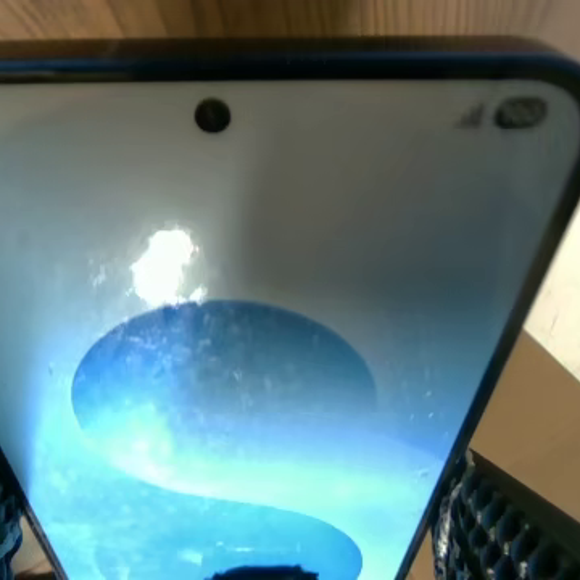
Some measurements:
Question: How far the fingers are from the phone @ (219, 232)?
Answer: ~5.2 centimeters

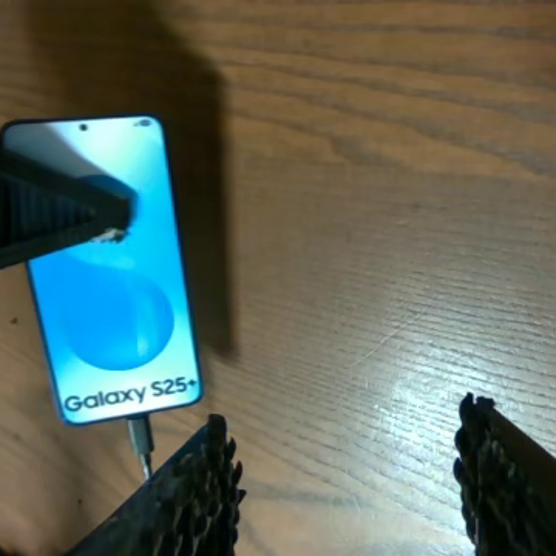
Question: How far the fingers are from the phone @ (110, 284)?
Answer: ~19.5 centimeters

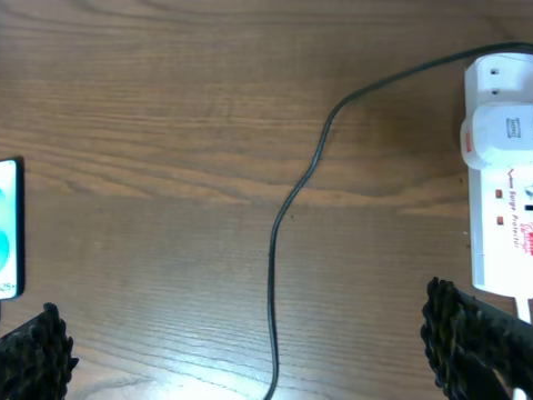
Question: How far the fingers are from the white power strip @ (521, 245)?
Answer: ~29.5 centimeters

